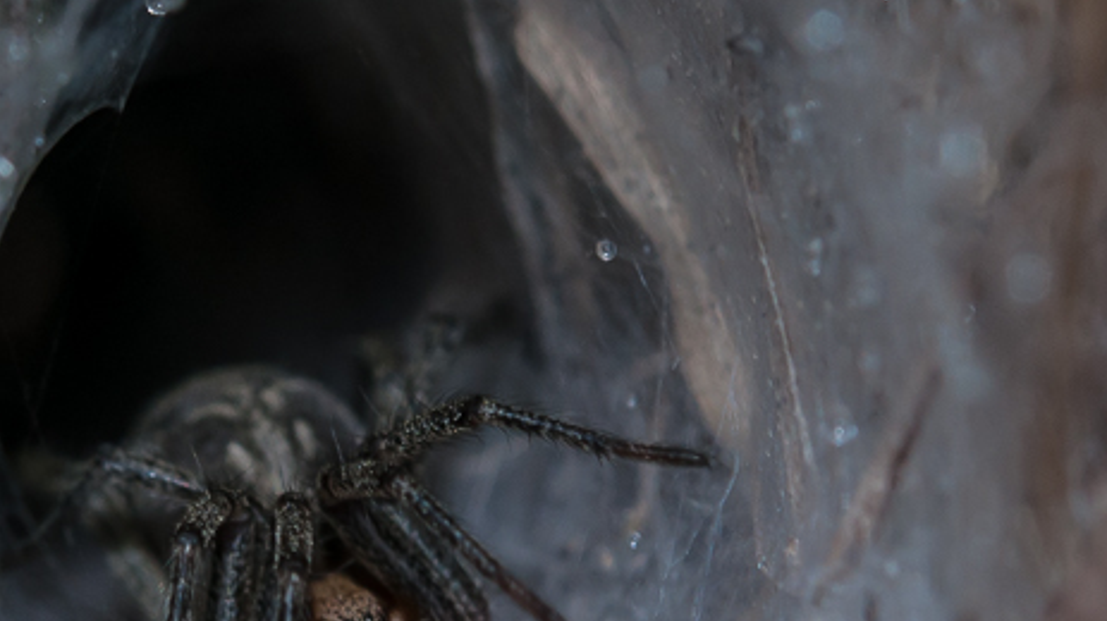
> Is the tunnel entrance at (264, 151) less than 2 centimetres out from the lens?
no
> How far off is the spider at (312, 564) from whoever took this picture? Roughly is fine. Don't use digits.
five centimetres
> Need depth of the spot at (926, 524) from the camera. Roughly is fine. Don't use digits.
three centimetres
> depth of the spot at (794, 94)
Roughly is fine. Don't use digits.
four centimetres
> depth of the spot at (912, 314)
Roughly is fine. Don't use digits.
three centimetres
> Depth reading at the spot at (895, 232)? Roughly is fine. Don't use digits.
three centimetres
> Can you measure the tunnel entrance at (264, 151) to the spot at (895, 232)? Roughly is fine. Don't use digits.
three centimetres
